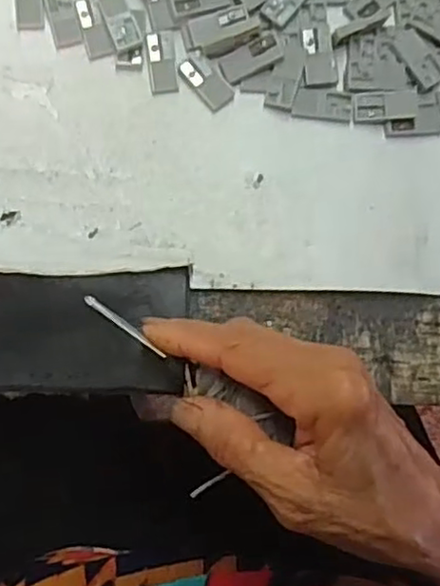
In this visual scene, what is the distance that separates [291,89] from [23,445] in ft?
0.86

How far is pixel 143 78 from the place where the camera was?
1.025ft

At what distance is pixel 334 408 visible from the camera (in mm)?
224

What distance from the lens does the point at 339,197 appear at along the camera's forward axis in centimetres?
31.3

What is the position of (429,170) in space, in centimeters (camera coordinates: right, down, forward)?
(9.7, -5.7, 32.6)

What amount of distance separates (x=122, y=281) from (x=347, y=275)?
103 millimetres

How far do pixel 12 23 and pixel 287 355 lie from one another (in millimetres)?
207

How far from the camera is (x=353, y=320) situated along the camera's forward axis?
31.7cm

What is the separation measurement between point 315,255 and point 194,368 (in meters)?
0.09

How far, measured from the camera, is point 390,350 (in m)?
0.32

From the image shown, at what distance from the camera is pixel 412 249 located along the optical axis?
319 millimetres

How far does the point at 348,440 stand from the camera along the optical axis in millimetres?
225

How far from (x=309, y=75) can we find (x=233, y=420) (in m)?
0.17

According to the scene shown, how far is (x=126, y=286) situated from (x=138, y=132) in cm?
7.5

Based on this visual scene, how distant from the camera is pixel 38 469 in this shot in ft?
1.31

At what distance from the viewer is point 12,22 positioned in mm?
306

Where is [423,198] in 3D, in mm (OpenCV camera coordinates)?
(94, -44, 325)

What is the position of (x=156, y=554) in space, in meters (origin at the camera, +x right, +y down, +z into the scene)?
(-0.040, 0.159, 0.392)
